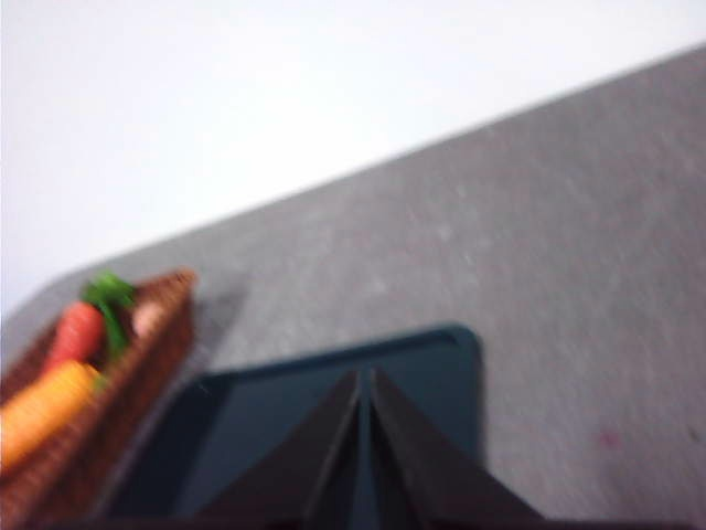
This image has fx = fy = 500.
Determine whether the spot at (x=480, y=493) is positioned at a distance of less than 10 cm from the camera.
Yes
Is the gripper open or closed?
Closed or nearly closed.
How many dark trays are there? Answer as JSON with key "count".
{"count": 1}
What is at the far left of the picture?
It is a brown basket holding colourful items that look like toy vegetables.
How distant is the basket near (x=100, y=442) from the spot at (x=367, y=455) in cm?
22.3 cm
